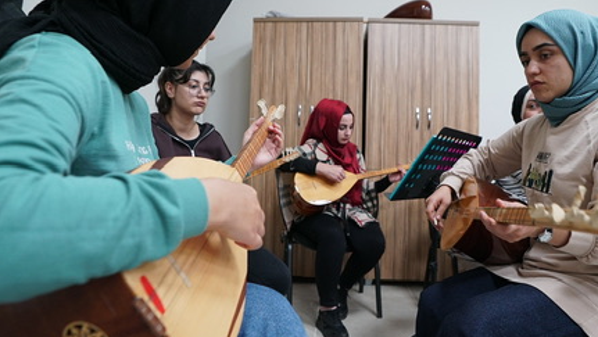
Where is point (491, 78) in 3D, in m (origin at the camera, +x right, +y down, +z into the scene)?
(1.67, -0.78, 3.27)

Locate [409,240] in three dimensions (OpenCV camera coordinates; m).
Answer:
(0.84, 0.53, 2.96)

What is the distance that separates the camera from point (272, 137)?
5.03 feet

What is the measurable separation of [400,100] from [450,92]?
380mm

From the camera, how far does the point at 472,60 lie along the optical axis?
285 cm

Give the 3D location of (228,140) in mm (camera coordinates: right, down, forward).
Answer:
(-607, -253, 3538)

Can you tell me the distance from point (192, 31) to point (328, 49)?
228 cm

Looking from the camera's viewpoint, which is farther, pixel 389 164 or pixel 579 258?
pixel 389 164

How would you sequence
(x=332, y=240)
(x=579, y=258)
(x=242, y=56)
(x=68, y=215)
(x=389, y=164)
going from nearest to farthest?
1. (x=68, y=215)
2. (x=579, y=258)
3. (x=332, y=240)
4. (x=389, y=164)
5. (x=242, y=56)

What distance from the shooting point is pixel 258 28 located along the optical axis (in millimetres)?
3029

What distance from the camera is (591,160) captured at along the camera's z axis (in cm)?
104

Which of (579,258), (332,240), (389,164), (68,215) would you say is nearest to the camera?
(68,215)

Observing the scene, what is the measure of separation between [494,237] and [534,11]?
9.24ft

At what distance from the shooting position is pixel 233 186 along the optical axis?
2.04ft

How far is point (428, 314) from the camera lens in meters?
1.33

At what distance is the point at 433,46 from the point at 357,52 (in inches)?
22.8

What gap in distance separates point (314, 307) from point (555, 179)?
6.10ft

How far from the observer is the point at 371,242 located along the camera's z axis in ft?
8.08

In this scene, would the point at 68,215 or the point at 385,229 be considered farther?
the point at 385,229

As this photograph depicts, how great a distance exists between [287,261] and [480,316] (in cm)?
149

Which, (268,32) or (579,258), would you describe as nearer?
(579,258)

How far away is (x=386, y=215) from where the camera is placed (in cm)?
299

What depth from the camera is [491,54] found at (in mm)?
3256
